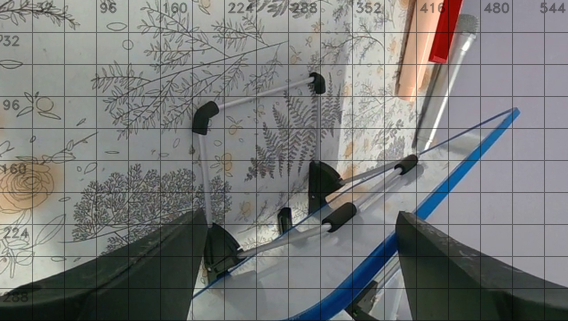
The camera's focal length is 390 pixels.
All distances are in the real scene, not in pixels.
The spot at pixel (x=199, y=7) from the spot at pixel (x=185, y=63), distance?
3.7 cm
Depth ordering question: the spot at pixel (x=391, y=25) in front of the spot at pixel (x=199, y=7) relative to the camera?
no
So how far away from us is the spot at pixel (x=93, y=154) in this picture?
22.9 cm
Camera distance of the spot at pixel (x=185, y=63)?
26.0 cm
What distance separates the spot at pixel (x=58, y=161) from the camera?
21.5 cm
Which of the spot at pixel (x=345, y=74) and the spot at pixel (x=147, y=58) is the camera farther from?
the spot at pixel (x=345, y=74)
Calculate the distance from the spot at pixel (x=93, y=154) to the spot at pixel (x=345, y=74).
28.0 cm
